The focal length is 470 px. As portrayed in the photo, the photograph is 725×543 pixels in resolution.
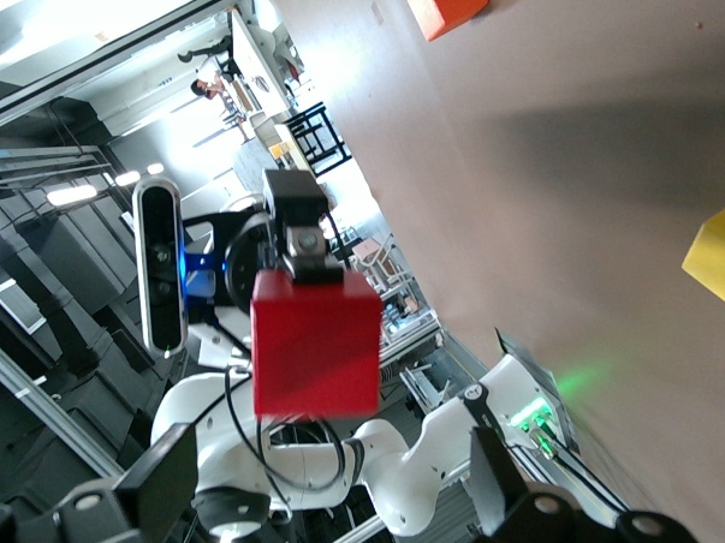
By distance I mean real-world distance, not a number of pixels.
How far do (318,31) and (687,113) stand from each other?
882mm

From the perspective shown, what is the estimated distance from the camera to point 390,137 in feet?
3.038

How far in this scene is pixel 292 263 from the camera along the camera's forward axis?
25.5cm

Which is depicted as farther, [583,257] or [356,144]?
[356,144]

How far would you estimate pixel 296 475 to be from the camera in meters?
0.760

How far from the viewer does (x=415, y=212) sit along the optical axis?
41.88 inches

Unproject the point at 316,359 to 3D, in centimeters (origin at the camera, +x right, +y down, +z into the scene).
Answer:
(-2.3, 4.5, 23.7)

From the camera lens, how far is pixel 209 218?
33.7 centimetres

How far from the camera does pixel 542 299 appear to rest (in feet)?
2.152

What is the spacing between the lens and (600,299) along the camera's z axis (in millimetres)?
507

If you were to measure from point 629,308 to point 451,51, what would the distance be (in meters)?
0.338

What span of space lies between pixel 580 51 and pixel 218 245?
1.003 feet

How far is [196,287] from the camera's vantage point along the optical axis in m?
0.338

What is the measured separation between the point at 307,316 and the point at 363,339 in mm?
32

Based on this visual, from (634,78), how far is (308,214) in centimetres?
24.0

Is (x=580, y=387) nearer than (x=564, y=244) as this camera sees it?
No

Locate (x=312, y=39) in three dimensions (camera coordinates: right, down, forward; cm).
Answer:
(-11.8, -54.5, 108.0)

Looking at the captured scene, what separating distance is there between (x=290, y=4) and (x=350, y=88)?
29.3cm

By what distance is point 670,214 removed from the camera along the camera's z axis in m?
0.346

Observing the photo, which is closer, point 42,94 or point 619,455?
point 619,455

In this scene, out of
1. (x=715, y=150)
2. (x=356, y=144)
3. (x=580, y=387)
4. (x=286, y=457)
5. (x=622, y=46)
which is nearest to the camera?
(x=715, y=150)

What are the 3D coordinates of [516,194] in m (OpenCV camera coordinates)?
(0.186, -0.094, 0.558)

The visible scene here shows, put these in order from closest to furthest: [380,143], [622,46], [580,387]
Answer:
[622,46] → [580,387] → [380,143]
